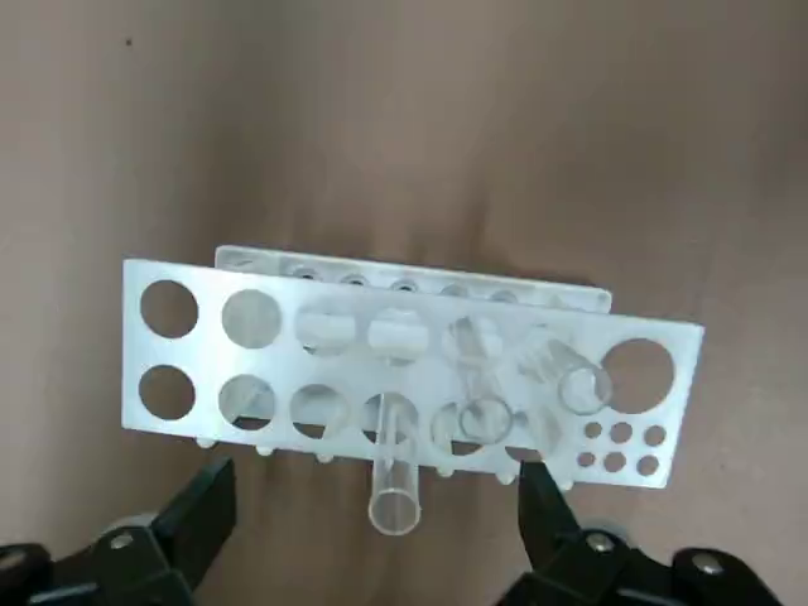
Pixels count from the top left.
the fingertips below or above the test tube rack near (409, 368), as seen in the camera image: Below.
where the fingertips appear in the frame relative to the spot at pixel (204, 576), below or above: Above.
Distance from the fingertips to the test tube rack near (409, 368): 4 centimetres.
